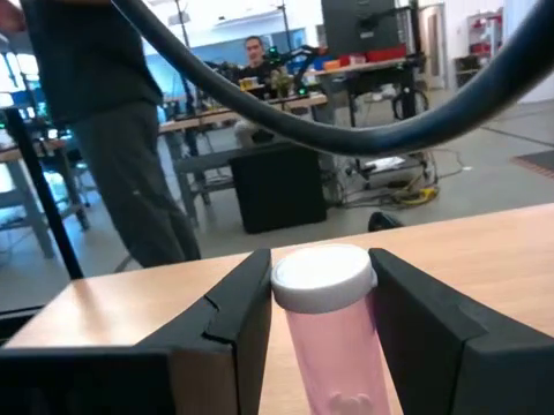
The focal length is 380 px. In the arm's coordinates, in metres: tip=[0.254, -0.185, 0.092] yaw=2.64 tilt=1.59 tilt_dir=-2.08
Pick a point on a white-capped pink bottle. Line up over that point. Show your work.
White-capped pink bottle: at (324, 281)
Spot straight below the gripper: (329, 267)
Gap right in the image ≈ -0.001 m
Gap up in the image ≈ -0.017 m
Image right, in the arm's axes = (cos(yaw), sin(yaw)) = (cos(2.64), sin(2.64)) = (-0.877, 0.481)
Image up, in the arm's axes = (-sin(yaw), cos(yaw)) = (-0.481, -0.877)
Move = gap right · image right + gap up · image up = -0.001 · (-0.877, 0.481) + (-0.017) · (-0.481, -0.877) = (0.009, 0.014) m
Goal = tip + move = (0.254, -0.185) + (0.009, 0.014) = (0.263, -0.171) m
Distance to move = √(0.009² + 0.014²) = 0.017 m
Already lined up (within 0.02 m)? 0.017 < 0.02, so yes
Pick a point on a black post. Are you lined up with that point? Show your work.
Black post: at (14, 122)
Spot straight below the gripper: (329, 267)
Gap right in the image ≈ -0.184 m
Gap up in the image ≈ 0.149 m
Image right, in the arm's axes = (cos(yaw), sin(yaw)) = (cos(2.64), sin(2.64)) = (-0.877, 0.481)
Image up, in the arm's axes = (-sin(yaw), cos(yaw)) = (-0.481, -0.877)
Move = gap right · image right + gap up · image up = -0.184 · (-0.877, 0.481) + 0.149 · (-0.481, -0.877) = (0.090, -0.219) m
Goal = tip + move = (0.254, -0.185) + (0.090, -0.219) = (0.344, -0.404) m
Distance to move = √(0.090² + (-0.219)²) = 0.237 m
Lined up (within 0.02 m)? 0.237 ≥ 0.02, so no
